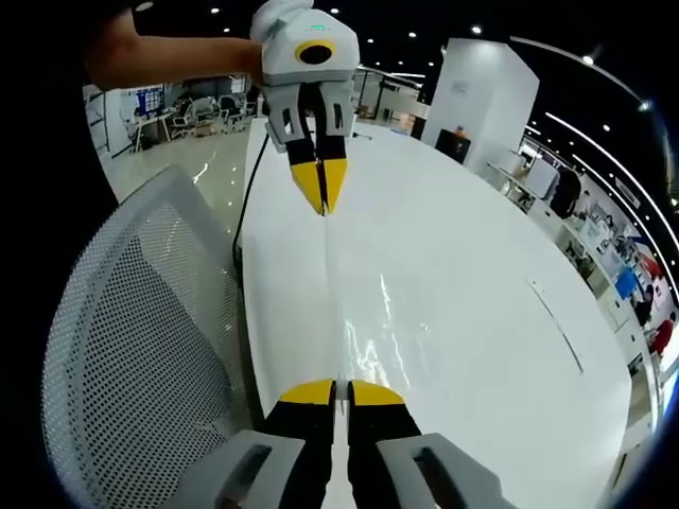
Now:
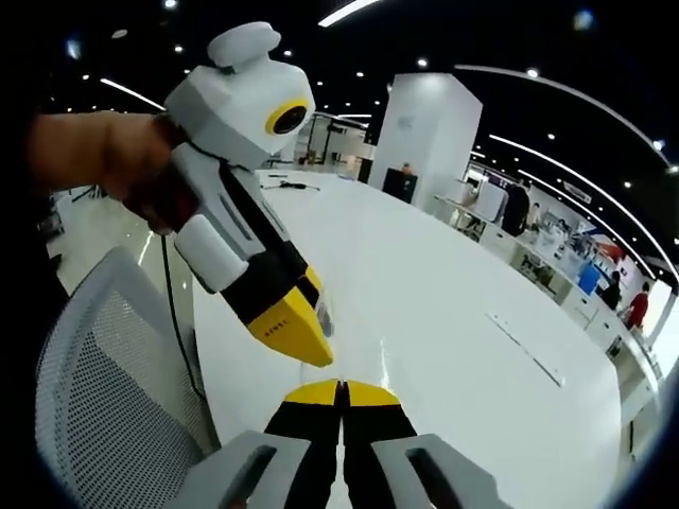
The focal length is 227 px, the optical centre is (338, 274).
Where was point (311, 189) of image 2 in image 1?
[363, 137]
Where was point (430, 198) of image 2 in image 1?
[482, 164]
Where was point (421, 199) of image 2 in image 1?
[474, 164]
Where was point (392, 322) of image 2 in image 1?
[434, 266]
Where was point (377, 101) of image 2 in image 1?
[431, 62]
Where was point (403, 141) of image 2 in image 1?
[457, 105]
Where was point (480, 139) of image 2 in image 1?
[535, 115]
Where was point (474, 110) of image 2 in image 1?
[531, 85]
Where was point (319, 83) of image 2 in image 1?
[370, 40]
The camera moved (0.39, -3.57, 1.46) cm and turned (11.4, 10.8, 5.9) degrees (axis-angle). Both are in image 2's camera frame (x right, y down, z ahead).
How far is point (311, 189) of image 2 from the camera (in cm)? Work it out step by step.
Match in image 1: (363, 137)
Lens distortion: too large to triangulate
Depth ≈ 112.9 cm
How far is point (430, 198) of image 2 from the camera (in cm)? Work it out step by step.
Match in image 1: (482, 164)
Lens distortion: too large to triangulate
Depth ≈ 216.3 cm
